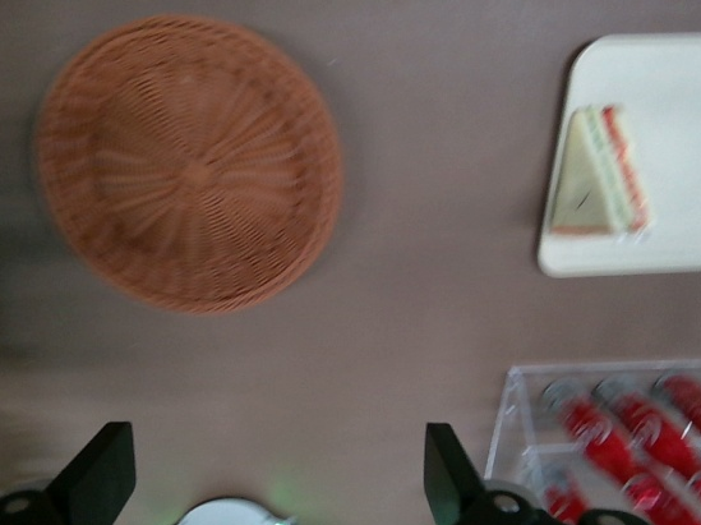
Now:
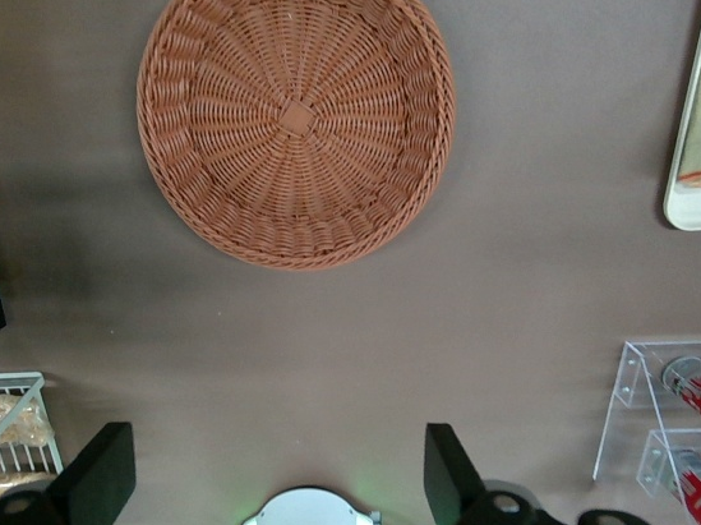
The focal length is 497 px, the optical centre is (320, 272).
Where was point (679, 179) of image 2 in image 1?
[551, 230]
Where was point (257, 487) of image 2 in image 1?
[178, 498]
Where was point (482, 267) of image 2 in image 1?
[378, 304]
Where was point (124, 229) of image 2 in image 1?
[35, 269]
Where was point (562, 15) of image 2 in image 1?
[443, 85]
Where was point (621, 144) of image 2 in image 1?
[500, 199]
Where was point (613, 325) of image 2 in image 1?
[498, 353]
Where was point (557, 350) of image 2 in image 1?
[449, 376]
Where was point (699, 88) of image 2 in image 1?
[564, 154]
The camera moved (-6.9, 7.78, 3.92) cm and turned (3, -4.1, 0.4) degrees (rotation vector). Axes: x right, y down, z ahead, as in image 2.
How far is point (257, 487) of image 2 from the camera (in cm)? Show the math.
Same point in image 1: (178, 498)
Lens distortion: small
Without the rotation = (178, 498) rotated by (-3, 4.1, -0.4) degrees = (214, 527)
Shift in x = 214 - 257 = -43 px
Pixels from centre = 214 - 320 = -106 px
Depth = (focal length * move right - pixels from centre * move ahead) / shift = (497 * (-6.9) - (-106) * 3.92) / (-43) = (-3429.3 - (-415.52)) / (-43) = -3013.78 / (-43) = 70.1 cm
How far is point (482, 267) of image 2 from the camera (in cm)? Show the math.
Same point in image 1: (378, 304)
Lens distortion: small
Without the rotation = (378, 304) rotated by (-3, 4.1, -0.4) degrees = (415, 330)
Shift in x = 415 - 482 = -67 px
Pixels from centre = 415 - 320 = 95 px
Depth = (focal length * move right - pixels from centre * move ahead) / shift = (497 * (-6.9) - 95 * 3.92) / (-67) = (-3429.3 - 372.4) / (-67) = -3801.7 / (-67) = 56.7 cm
